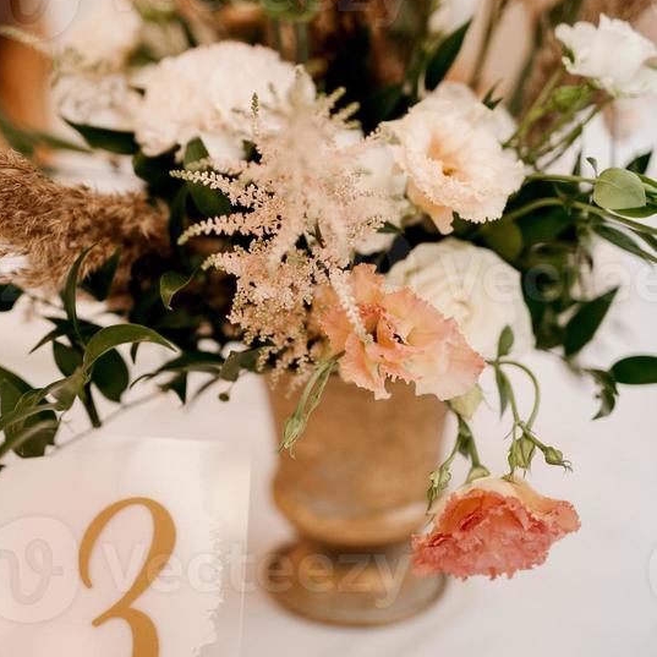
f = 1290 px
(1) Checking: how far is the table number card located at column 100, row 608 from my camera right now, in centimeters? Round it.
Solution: 56 centimeters
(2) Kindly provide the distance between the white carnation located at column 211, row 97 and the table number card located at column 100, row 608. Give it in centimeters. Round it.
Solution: 23 centimeters
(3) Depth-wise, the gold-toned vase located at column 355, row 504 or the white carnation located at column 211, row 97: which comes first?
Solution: the white carnation
